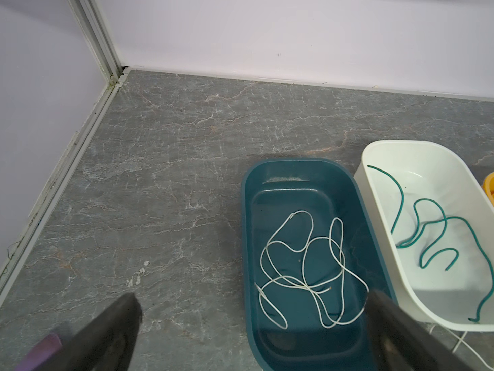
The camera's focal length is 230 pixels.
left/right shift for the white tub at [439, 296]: 265 mm to the right
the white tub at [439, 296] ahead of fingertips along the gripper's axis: 144 mm
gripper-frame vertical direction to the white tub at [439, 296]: down
